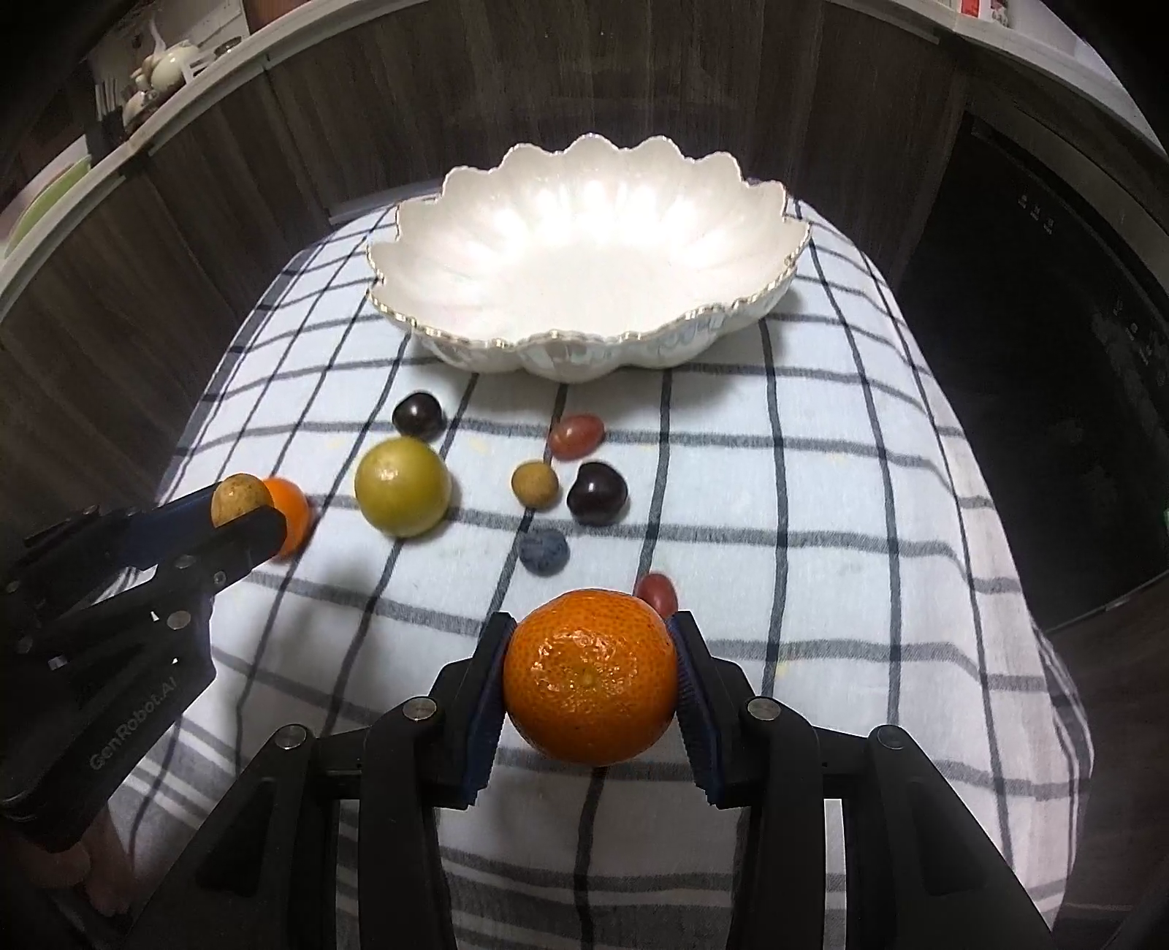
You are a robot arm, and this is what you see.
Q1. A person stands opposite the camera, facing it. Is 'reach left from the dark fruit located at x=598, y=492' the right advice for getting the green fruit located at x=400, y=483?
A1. No.

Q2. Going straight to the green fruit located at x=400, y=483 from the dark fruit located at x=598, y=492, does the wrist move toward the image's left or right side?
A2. Left.

